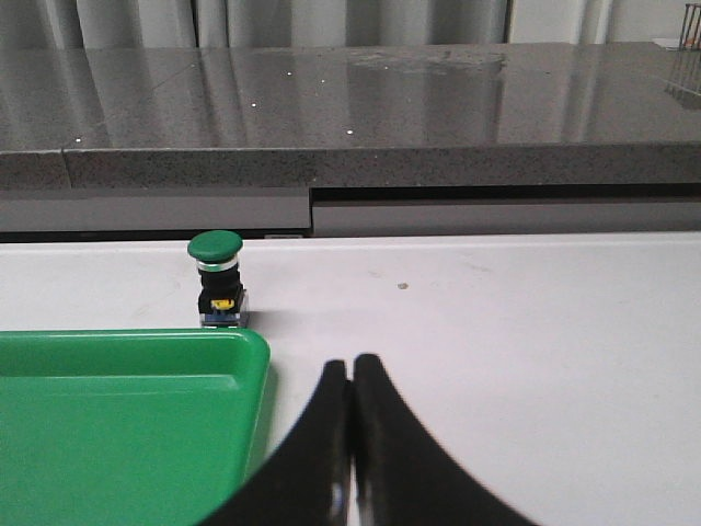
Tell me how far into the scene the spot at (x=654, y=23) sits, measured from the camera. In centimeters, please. 106.8 cm
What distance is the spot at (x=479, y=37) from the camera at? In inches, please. 42.3 in
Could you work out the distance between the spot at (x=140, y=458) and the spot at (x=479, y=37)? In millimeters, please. 1007 mm
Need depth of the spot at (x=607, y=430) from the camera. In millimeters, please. 333 mm
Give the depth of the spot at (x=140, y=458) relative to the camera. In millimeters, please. 316 mm
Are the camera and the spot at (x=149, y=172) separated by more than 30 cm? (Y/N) Y
